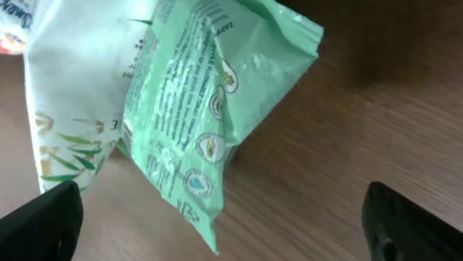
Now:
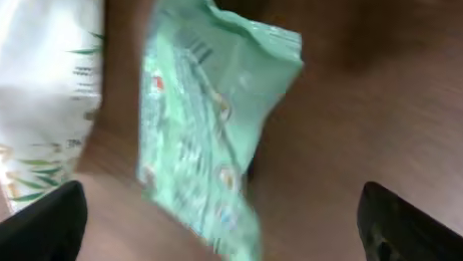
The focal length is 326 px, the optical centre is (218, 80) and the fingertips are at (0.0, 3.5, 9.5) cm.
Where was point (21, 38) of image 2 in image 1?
out of view
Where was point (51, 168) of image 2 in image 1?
[90, 148]
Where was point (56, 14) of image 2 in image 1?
out of view
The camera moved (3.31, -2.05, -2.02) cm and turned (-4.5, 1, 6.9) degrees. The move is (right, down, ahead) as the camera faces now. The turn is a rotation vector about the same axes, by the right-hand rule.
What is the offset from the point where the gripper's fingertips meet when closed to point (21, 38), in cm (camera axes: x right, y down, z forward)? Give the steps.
In image 1: out of view, so can't triangulate
Depth ≈ 16.0 cm
Right of the camera = (x − centre x) × depth ÷ focal length = (21 − 218) × 16.0 ÷ 326 = -9.7 cm
Down from the camera = (y − centre y) × depth ÷ focal length = (38 − 80) × 16.0 ÷ 326 = -2.1 cm
From the fingertips = (right, down, depth) − fingertips = (-9.7, -2.1, 16.0) − (0.0, 3.5, 9.5) = (-9.7, -5.6, 6.5) cm
Between the fingers? no
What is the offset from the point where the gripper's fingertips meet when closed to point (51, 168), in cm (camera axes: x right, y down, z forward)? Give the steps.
In image 1: (90, 148)
Lens distortion: small
With the camera's turn undone = (90, 148) rotated by (4.5, -1, -6.9) degrees = (93, 137)
Shift in x = 93 − 51 = 42 px
Pixels from centre = 93 − 218 = -125 px
Depth = (focal length × move right − pixels from centre × move ahead) ÷ shift = (326 × 3.31 − (-125) × (-2.02)) ÷ 42 = (1079.06 − 252.5) ÷ 42 = 826.56 ÷ 42 = 19.7 cm
Right of the camera = (x − centre x) × depth ÷ focal length = (51 − 218) × 19.7 ÷ 326 = -10.1 cm
Down from the camera = (y − centre y) × depth ÷ focal length = (168 − 80) × 19.7 ÷ 326 = 5.3 cm
From the fingertips = (right, down, depth) − fingertips = (-10.1, 5.3, 19.7) − (0.0, 3.5, 9.5) = (-10.1, 1.8, 10.2) cm
Between the fingers? no
